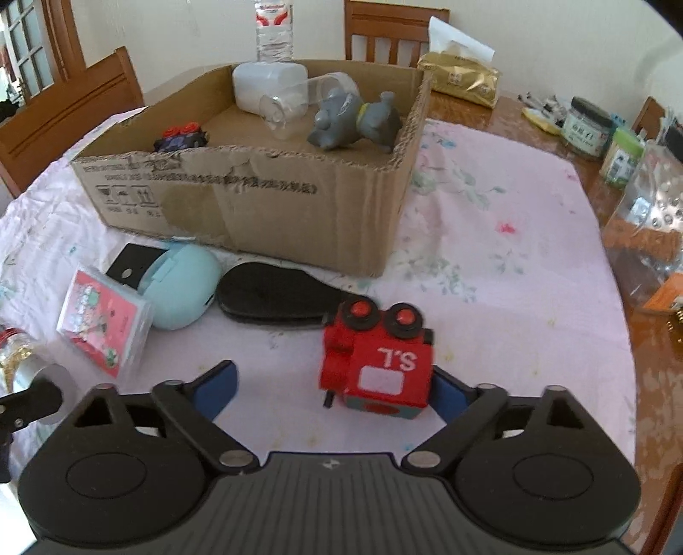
Query: distance from camera to the point at (168, 247), in millimeters? Digits only.
Result: 213
Query: Quick one: the point at (574, 379) or the point at (330, 54), which is farther out from the camera?
Result: point at (330, 54)
Query: distance from camera to the point at (272, 366), in millimeters? Digits only.
Result: 160
Query: Find which of the point at (280, 77) and the point at (513, 317) lies farther from the camera.
Result: point at (280, 77)
